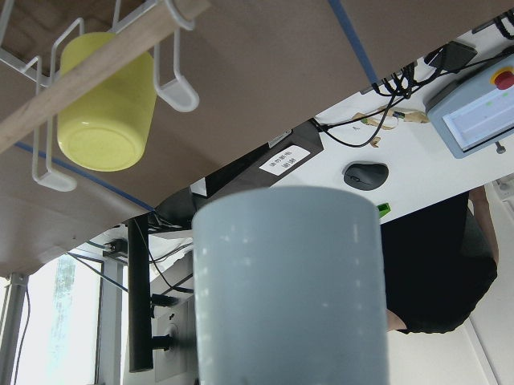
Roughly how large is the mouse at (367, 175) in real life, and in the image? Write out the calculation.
Real size ≈ 9.9 cm
Edges: (343, 173), (386, 178)
Size in the image = sqrt((386 - 343)^2 + (178 - 173)^2) = 43 px
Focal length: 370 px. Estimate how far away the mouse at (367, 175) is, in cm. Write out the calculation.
Depth = focal length * real size / size in the image = 370 * 9.9 / 43 = 85.2 cm
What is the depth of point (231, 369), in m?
0.10
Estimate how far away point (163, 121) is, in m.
0.47
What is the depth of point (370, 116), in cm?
67.9
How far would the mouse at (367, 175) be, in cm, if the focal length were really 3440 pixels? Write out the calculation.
Depth = focal length * real size / size in the image = 3440 * 9.9 / 43 = 792.0 cm
